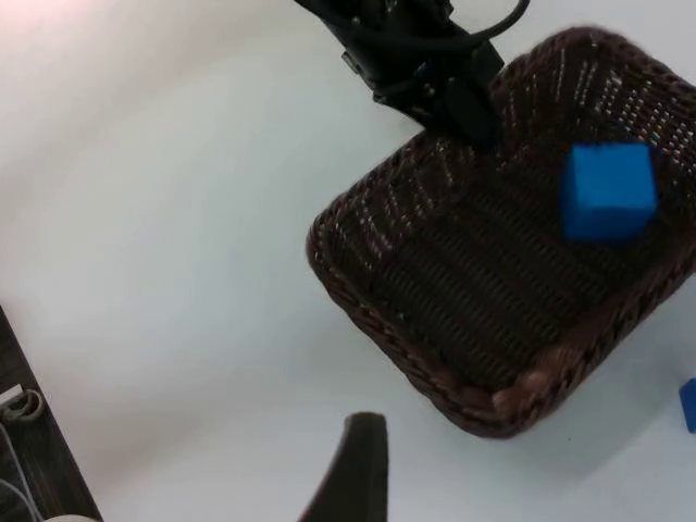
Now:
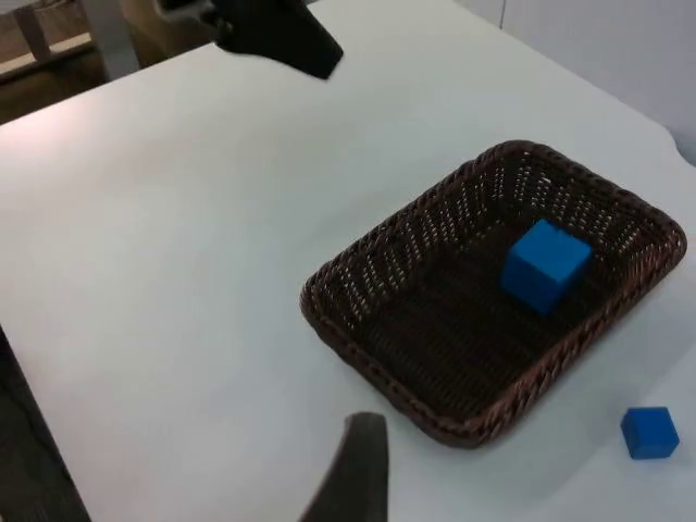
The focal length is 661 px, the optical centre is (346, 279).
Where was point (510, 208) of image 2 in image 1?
[568, 114]
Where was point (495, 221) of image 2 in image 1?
[547, 130]
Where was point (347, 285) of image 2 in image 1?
[363, 221]
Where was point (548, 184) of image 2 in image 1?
[618, 86]
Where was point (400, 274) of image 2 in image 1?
[428, 202]
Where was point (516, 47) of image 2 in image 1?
out of view
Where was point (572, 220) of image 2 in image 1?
[643, 132]
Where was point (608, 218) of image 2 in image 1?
[688, 133]
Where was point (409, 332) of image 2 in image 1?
[436, 274]
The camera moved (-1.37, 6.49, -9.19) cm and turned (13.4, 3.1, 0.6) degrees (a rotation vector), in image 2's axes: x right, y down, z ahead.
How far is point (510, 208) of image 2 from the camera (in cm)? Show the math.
Match in image 1: (568, 114)
Lens distortion: small
Without the rotation = (568, 114) rotated by (-13.4, -3.1, -0.6) degrees = (522, 271)
Disparity in y = 271 − 208 = 63 px
Pixels from centre = 271 − 279 = -8 px
Depth = (focal length × move down − pixels from centre × move ahead) ÷ disparity = (661 × 6.49 − (-8) × (-9.19)) ÷ 63 = (4289.89 − 73.52) ÷ 63 = 4216.37 ÷ 63 = 66.9 cm
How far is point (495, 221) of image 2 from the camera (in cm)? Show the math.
Match in image 1: (547, 130)
Lens distortion: small
Without the rotation = (547, 130) rotated by (-13.4, -3.1, -0.6) degrees = (503, 286)
Disparity in y = 286 − 221 = 65 px
Pixels from centre = 286 − 279 = 7 px
Depth = (focal length × move down − pixels from centre × move ahead) ÷ disparity = (661 × 6.49 − 7 × (-9.19)) ÷ 65 = (4289.89 − (-64.33)) ÷ 65 = 4354.22 ÷ 65 = 67.0 cm
